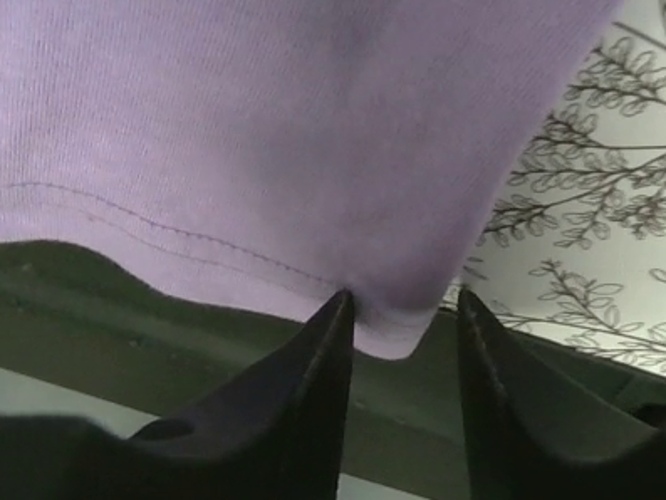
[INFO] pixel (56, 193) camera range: 14.1 centimeters.
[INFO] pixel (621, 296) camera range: 13.1 centimeters.
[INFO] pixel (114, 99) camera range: 12.1 centimeters.
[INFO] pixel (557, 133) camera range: 10.4 centimeters.
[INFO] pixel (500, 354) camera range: 10.3 centimeters.
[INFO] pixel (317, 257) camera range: 14.3 centimeters.
